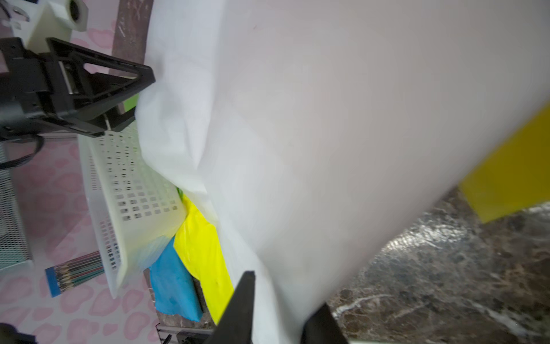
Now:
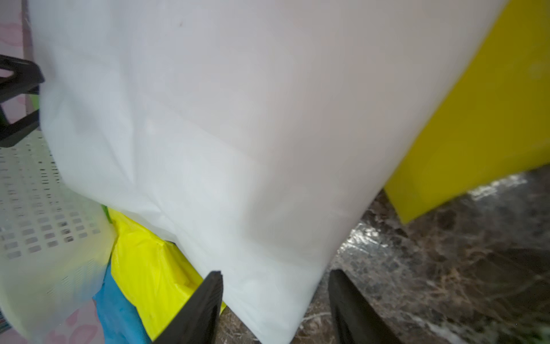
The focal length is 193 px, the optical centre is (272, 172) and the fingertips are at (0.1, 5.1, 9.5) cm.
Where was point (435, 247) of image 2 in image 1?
[503, 245]
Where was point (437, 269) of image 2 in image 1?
[503, 263]
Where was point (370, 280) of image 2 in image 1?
[434, 269]
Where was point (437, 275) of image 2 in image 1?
[501, 269]
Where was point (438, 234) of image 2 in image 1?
[506, 234]
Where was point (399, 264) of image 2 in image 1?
[465, 257]
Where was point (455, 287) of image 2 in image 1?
[518, 280]
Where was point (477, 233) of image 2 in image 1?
[545, 236]
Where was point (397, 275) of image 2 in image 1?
[461, 267]
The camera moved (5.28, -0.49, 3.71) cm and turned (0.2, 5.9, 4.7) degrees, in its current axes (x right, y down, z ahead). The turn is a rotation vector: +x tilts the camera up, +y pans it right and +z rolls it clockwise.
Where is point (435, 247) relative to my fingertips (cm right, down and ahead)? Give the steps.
In image 1: (503, 245)
Lens distortion: small
Without the rotation = (503, 245) rotated by (-0.2, -5.9, -4.7) degrees = (464, 222)
Disparity in x = 464 − 435 = 29 px
Pixels from centre = 464 − 272 = 192 px
Depth = (focal length × move right − pixels from centre × move ahead) / disparity = (193 × 5.28 − 192 × 3.71) / 29 = (1019.04 − 712.32) / 29 = 306.72 / 29 = 10.6 cm
Right of the camera ≈ 9.0 cm
Down from the camera ≈ 3.9 cm
From the fingertips = (right, down, depth) − fingertips = (9.0, 3.9, 10.6) − (0.1, 5.1, 9.5) = (8.9, -1.2, 1.1) cm
Is that point where the fingertips would close? no
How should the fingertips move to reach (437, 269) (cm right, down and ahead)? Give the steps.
In image 1: (503, 263)
Lens distortion: small
Without the rotation = (503, 263) rotated by (-0.2, -5.9, -4.7) degrees = (466, 238)
Disparity in y = 238 − 269 = -31 px
Pixels from centre = 238 − 172 = 66 px
Depth = (focal length × move down − pixels from centre × move ahead) / disparity = (193 × (-0.49) − 66 × 3.71) / (-31) = (-94.57 − 244.86) / (-31) = -339.43 / (-31) = 10.9 cm
Right of the camera ≈ 9.4 cm
Down from the camera ≈ 5.1 cm
From the fingertips = (right, down, depth) − fingertips = (9.4, 5.1, 10.9) − (0.1, 5.1, 9.5) = (9.3, 0.0, 1.4) cm
Is that point where the fingertips would close? no
